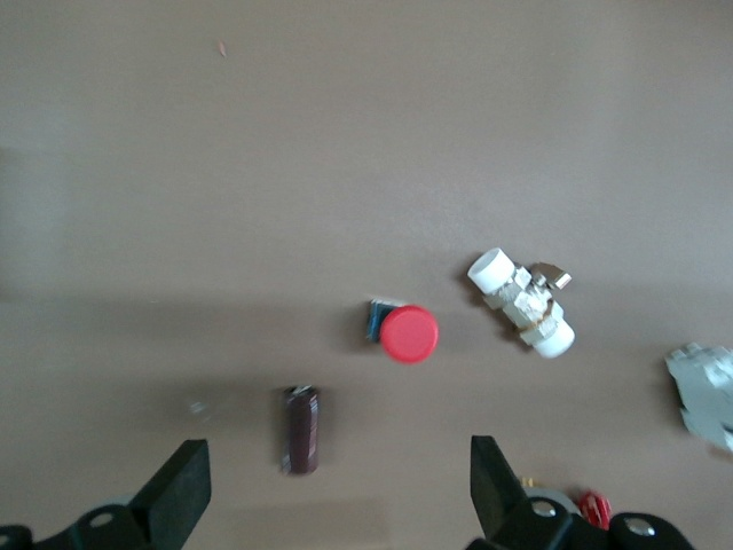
The distance separating the red button at (x=408, y=335) from the fingertips is 13.0 cm.
